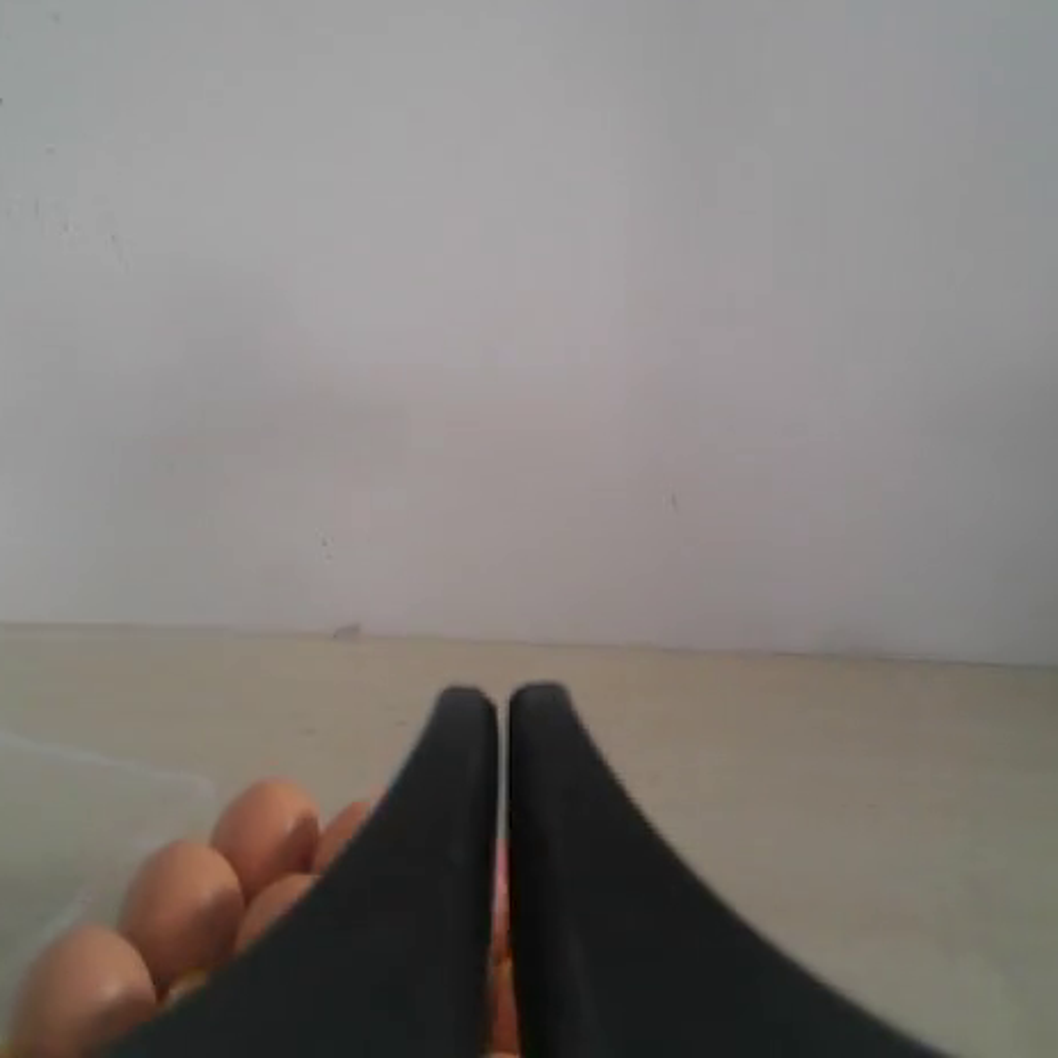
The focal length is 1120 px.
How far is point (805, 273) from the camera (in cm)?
63.8
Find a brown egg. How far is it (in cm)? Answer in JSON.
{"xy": [266, 835], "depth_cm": 42.6}
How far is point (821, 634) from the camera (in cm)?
71.0
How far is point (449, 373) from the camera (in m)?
0.694
